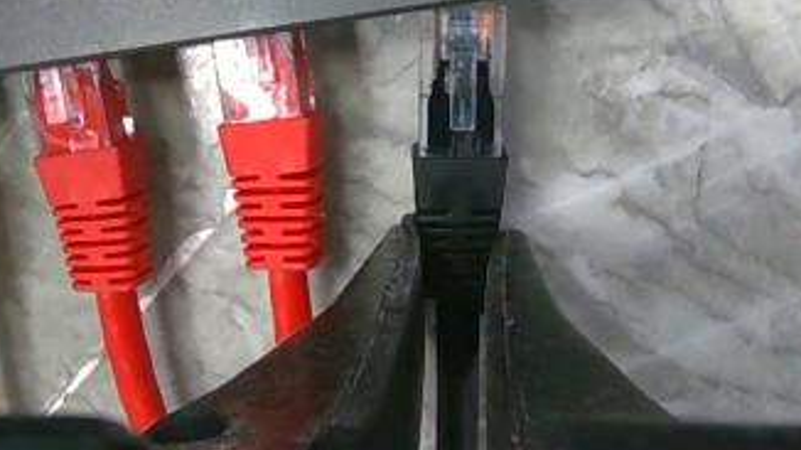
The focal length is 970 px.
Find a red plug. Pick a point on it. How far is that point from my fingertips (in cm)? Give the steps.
Where the fingertips would meet: pixel (455, 253), depth ~ 14.9 cm
Red plug: pixel (92, 168), depth ~ 13.9 cm
Ahead = object depth - fingertip depth = 13.9 - 14.9 = -1.0 cm
Right of the fingertips ~ -5.2 cm
Down from the fingertips ~ -1.3 cm
Distance = sqrt(ahead**2 + right**2 + down**2) = sqrt((-1.0)**2 + (-5.2)**2 + (-1.3)**2) = 5.5 cm
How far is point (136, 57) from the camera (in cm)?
15.2
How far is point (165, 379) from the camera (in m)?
0.159
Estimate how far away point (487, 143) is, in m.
0.134
